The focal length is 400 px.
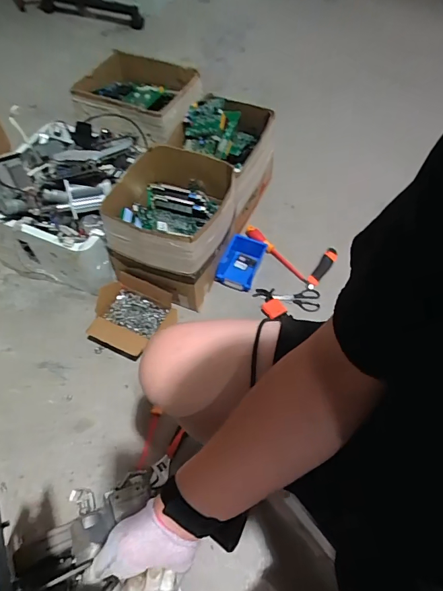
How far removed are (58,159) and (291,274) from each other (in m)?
0.67

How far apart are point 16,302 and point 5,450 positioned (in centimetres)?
40.6

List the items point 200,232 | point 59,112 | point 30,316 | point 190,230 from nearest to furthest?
point 200,232 < point 190,230 < point 30,316 < point 59,112

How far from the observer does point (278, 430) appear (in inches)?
15.82

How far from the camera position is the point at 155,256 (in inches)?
35.76

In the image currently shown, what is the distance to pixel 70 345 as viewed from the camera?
1.02 metres

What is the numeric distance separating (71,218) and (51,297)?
0.856 ft

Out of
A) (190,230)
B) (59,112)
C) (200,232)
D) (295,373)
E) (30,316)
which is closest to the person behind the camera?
(295,373)

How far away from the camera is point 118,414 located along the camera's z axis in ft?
3.06

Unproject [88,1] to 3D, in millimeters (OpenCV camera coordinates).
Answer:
(-550, -1218, 1672)

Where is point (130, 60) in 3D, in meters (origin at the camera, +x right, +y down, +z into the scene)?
(-0.257, -0.661, 1.132)

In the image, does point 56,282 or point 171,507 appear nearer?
point 171,507

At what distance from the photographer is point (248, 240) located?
1.15 m

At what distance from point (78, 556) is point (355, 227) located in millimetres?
1978

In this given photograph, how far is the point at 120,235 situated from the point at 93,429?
0.45 m

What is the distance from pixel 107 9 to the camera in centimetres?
163.8

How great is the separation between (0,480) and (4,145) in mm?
932

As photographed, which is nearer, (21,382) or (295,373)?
(295,373)

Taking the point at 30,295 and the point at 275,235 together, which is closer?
the point at 30,295

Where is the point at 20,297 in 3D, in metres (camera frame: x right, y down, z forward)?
(-0.556, 0.007, 1.102)

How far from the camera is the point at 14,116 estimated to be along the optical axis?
1115 millimetres

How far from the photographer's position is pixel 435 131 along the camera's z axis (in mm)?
2258

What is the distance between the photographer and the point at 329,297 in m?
1.10
